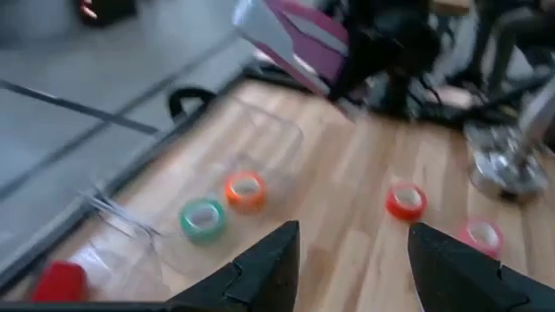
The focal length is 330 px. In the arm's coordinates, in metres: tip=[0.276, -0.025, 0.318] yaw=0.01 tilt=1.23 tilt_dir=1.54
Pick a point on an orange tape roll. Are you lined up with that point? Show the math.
Orange tape roll: pixel (405, 198)
Going straight down, the gripper lands: below the picture
Gap right in the picture ≈ 0.155 m
Gap up in the picture ≈ 0.328 m
Picture right, in the arm's axes = (cos(yaw), sin(yaw)) = (cos(0.01), sin(0.01)) = (1.000, 0.010)
Picture up, in the arm's axes = (-sin(yaw), cos(yaw)) = (-0.010, 1.000)
Move = gap right × picture right + gap up × picture up = 0.155 × (1.000, 0.010) + 0.328 × (-0.010, 1.000) = (0.152, 0.330) m
New position = tip + move = (0.276, -0.025) + (0.152, 0.330) = (0.428, 0.305) m
Length of the move = √(0.152² + 0.330²) = 0.363 m
Lined up (within 0.02 m)? 0.363 ≥ 0.02, so no
